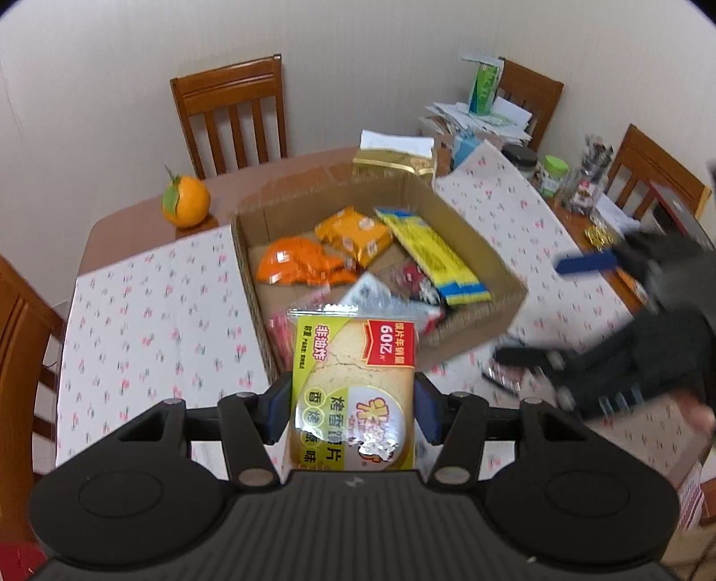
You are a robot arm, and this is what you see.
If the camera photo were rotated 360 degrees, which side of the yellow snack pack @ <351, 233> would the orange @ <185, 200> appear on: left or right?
left

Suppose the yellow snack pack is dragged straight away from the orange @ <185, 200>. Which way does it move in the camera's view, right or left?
right

